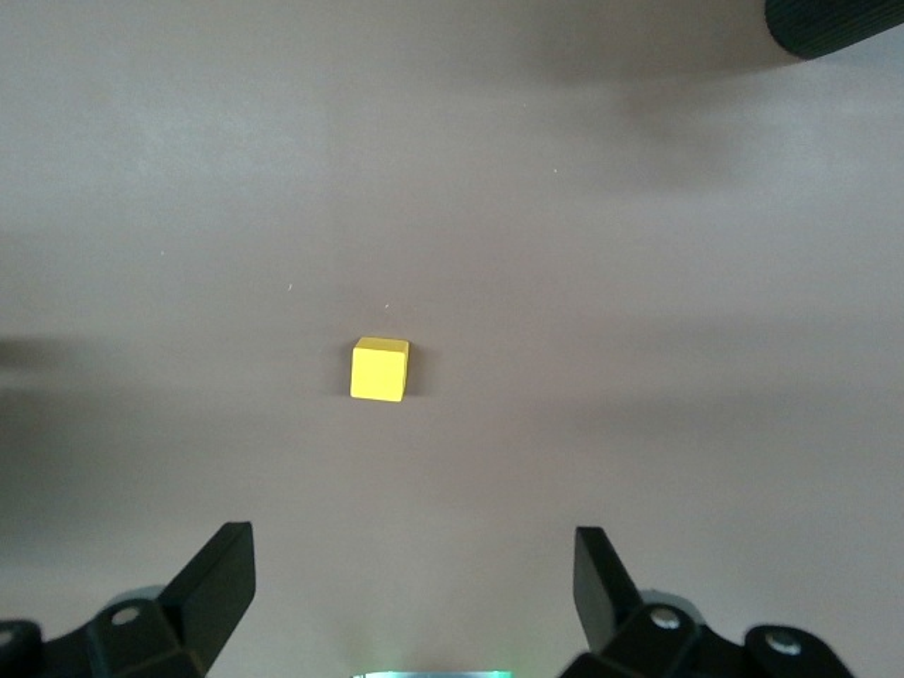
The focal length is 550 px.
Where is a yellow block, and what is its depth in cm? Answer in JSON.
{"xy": [377, 359], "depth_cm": 52.1}
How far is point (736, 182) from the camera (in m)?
0.526
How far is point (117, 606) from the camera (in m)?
0.126
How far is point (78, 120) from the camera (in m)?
0.515
